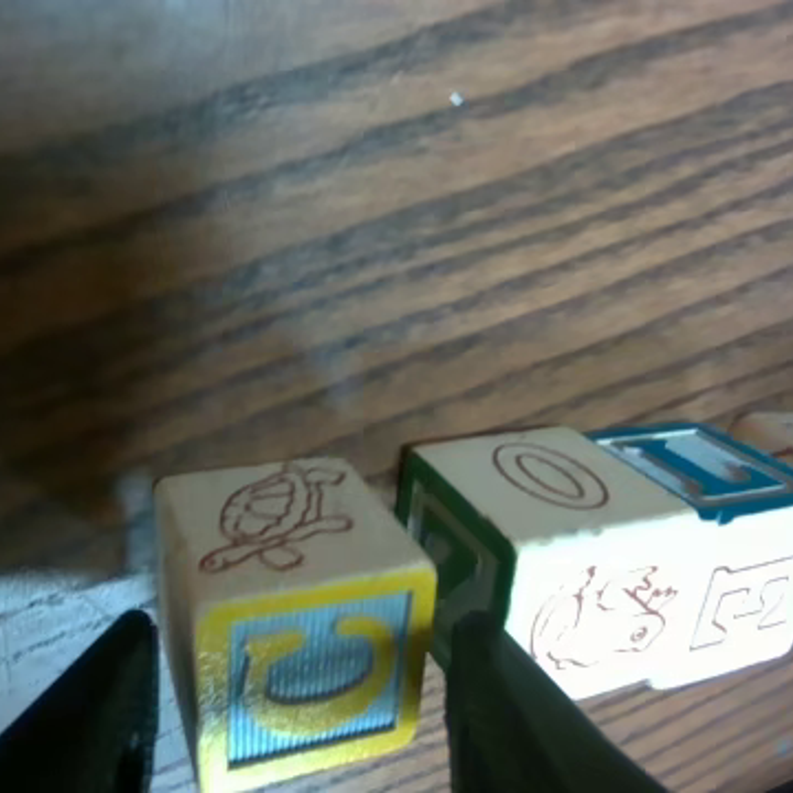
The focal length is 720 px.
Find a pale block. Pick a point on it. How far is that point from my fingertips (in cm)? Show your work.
Where the fingertips would meet: at (288, 651), depth ~ 9.5 cm
Pale block: at (769, 509), depth ~ 10.1 cm
Ahead = object depth - fingertip depth = 10.1 - 9.5 = 0.6 cm
Right of the fingertips ~ 6.9 cm
Down from the fingertips ~ -1.8 cm
Distance = sqrt(ahead**2 + right**2 + down**2) = sqrt(0.6**2 + 6.9**2 + (-1.8)**2) = 7.2 cm
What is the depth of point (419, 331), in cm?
10.8
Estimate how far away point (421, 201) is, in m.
0.100
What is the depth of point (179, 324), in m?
0.096
